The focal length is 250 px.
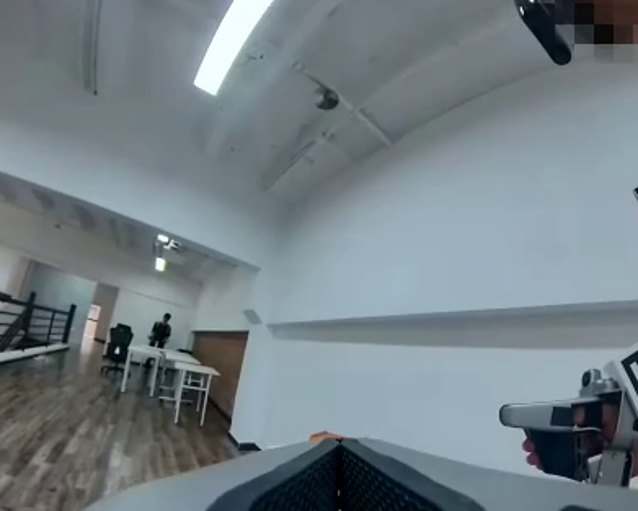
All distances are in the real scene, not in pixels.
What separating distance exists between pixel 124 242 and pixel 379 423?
6396 mm

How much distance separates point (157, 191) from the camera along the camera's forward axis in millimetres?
2472

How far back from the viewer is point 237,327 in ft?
11.770

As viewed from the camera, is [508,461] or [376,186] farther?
[376,186]

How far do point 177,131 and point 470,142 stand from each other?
302.7 centimetres

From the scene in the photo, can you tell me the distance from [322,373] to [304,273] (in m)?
0.983

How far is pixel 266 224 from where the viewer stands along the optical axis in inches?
124.89

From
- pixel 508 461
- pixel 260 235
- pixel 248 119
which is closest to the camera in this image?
pixel 508 461

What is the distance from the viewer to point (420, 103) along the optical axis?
1.783 metres

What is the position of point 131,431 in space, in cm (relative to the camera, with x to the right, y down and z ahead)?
(-203.8, 169.4, 181.1)

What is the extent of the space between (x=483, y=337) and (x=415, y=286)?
46.3 cm

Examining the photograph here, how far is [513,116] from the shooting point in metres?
1.238

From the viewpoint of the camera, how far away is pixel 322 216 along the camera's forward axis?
261.1cm

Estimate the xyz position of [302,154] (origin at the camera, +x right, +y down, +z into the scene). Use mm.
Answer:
(-169, -1034, 2536)

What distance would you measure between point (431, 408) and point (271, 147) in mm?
2952

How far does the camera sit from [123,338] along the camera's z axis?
13.839 feet

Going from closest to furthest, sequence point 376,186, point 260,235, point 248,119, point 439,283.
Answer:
point 439,283 < point 376,186 < point 248,119 < point 260,235

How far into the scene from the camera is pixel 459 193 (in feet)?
4.439

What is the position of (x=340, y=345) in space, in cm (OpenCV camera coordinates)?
(16.4, 70.1, 183.7)

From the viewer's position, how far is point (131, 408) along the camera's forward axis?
2.443 meters

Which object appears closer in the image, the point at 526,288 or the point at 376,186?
the point at 526,288

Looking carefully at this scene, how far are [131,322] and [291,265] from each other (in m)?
4.591

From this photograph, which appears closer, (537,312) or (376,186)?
(537,312)
